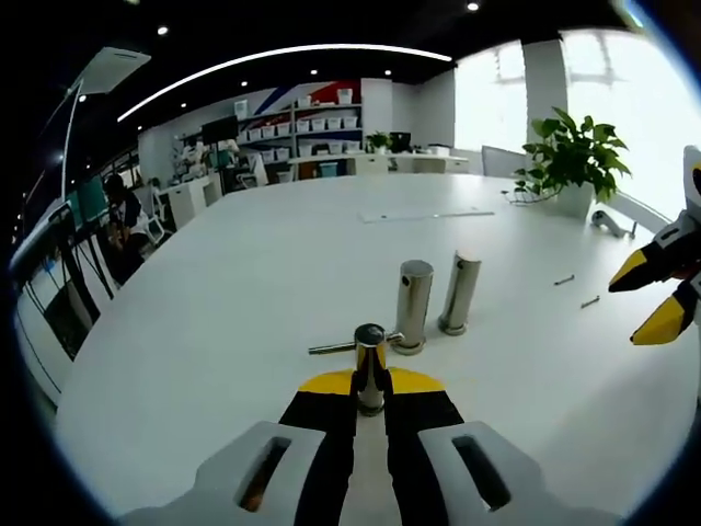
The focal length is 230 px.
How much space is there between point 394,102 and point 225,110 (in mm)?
4173

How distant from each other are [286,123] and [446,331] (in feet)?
18.010

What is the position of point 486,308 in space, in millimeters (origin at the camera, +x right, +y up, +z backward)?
(113, -37, -190)

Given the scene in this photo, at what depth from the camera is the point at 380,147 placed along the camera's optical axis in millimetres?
2962

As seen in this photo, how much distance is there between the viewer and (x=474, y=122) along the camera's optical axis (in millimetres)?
3058

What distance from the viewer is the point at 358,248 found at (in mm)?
305

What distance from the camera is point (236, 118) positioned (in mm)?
2755

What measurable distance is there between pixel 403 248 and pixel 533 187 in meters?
0.504

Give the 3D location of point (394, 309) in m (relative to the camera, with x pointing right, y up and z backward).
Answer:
(0.027, -0.036, -0.197)

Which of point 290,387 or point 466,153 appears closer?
point 290,387

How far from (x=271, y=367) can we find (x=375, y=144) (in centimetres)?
338.0

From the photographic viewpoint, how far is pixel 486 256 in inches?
10.86

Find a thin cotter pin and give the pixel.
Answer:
[331, 349]

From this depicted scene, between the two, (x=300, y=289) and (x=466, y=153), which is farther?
(x=466, y=153)

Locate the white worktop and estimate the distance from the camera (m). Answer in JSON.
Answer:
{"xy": [220, 330], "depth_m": 0.172}

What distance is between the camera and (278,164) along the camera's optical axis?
4622mm

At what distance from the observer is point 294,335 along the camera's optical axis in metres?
0.171

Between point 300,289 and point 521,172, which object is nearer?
point 300,289

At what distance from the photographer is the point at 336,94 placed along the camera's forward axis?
4.370m
